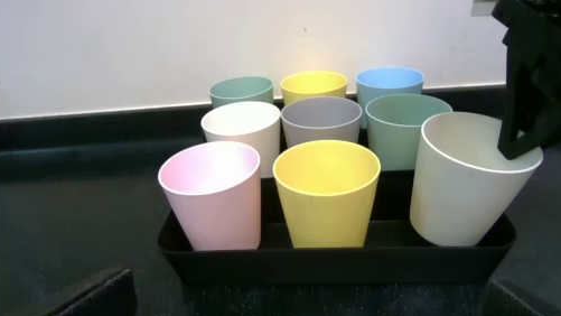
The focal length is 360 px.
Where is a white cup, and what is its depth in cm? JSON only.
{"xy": [469, 182], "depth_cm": 23.1}
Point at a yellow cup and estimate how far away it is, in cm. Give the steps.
Position in the image: (327, 170)
Edges: (326, 140), (326, 247)
Size in pixels = 247 - 140 = 107 px
True size ≈ 8.6 cm
Distance from the camera = focal length · true size / size in pixels = 360 · 8.6 / 107 = 28.9 cm
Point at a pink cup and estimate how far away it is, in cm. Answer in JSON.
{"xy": [208, 176], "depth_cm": 31.2}
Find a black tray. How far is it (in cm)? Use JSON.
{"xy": [398, 259], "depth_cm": 26.8}
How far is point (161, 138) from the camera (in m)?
0.541
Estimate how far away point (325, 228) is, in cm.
26.7
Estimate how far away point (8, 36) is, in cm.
48.4
